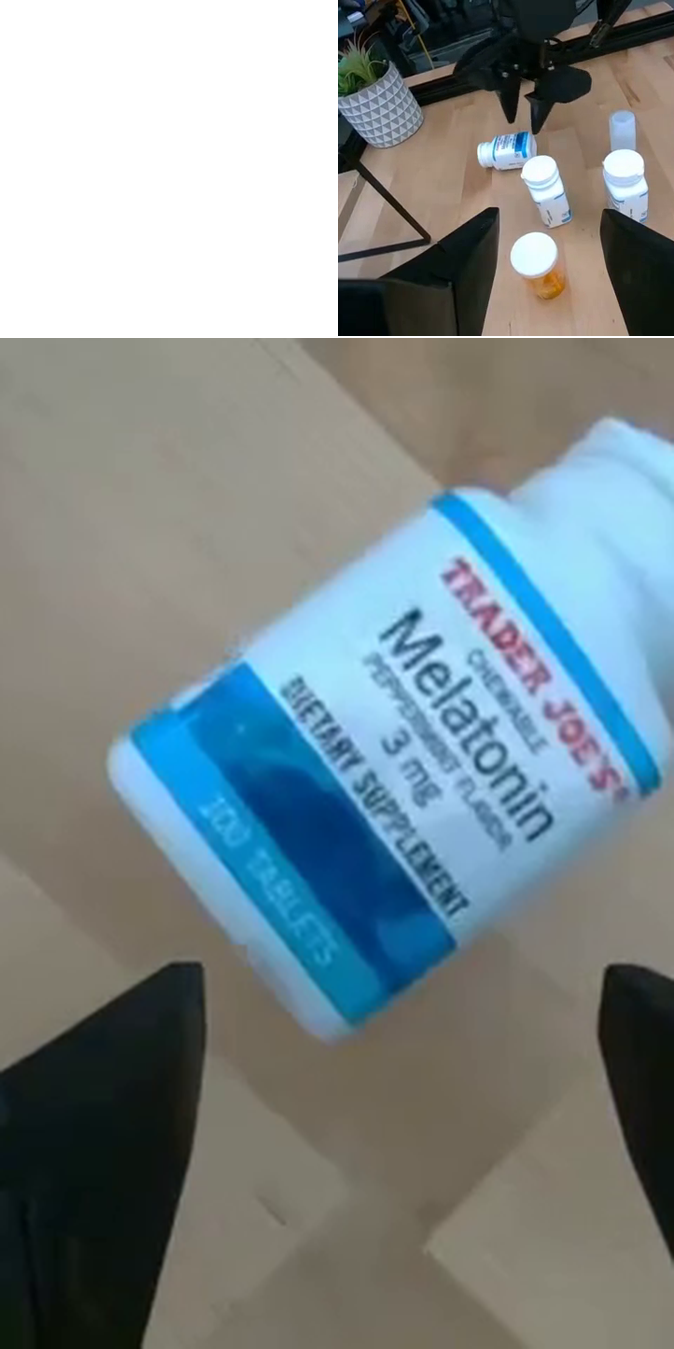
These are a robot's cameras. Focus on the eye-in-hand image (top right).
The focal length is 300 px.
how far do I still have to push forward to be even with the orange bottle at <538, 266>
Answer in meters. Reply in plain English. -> To be level with the orange bottle at <538, 266>, the gripper must still advance 0.134 m.
